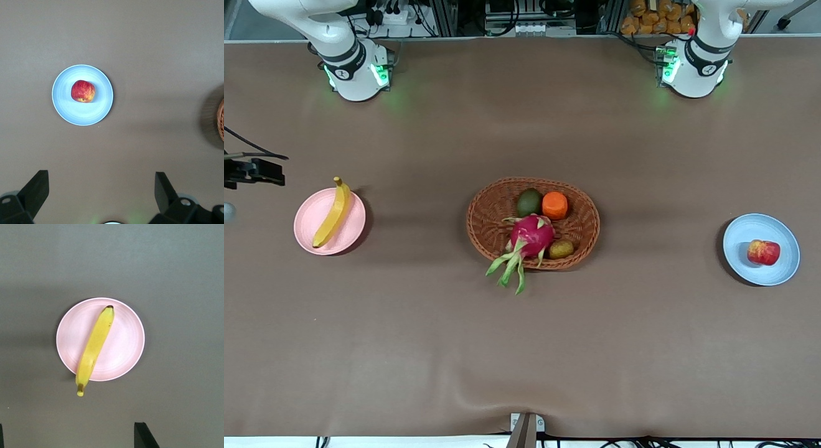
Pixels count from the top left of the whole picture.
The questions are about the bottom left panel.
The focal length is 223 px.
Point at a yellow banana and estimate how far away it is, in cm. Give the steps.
Position in the image: (93, 348)
Edge pixels: (77, 387), (110, 305)
Apparent size = sqrt((110 - 77)^2 + (387 - 305)^2) = 88 px
Real size ≈ 19.4 cm
Distance from the camera = focal length * real size / apparent size = 223 * 19.4 / 88 = 49.2 cm
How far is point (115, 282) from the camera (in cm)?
47.6
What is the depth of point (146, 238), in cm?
44.4
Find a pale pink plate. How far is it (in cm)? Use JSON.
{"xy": [125, 339], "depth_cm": 51.2}
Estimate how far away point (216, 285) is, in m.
0.471
